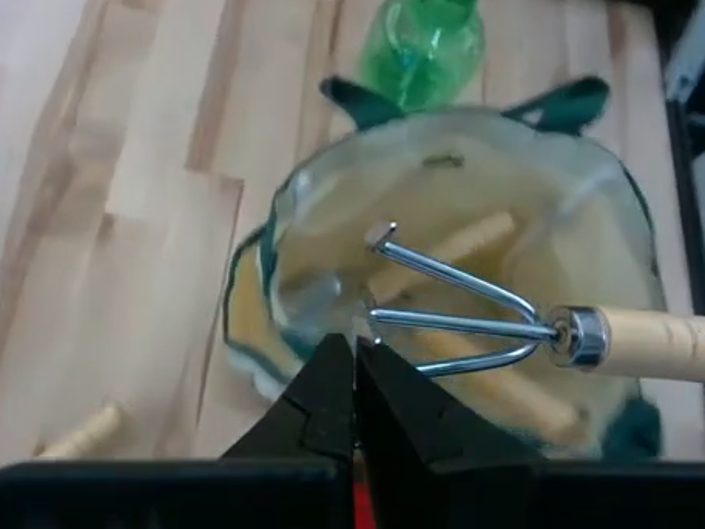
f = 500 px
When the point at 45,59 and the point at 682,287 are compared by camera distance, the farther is the point at 682,287.
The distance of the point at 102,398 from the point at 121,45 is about twenty-seven centimetres.
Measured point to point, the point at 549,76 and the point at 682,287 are twenty-one centimetres apart.
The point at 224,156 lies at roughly thirty-seven centimetres from the camera.
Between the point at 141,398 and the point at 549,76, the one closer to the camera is the point at 141,398.
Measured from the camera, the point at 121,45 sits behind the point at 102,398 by eight centimetres.
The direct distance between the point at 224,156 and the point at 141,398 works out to eighteen centimetres.
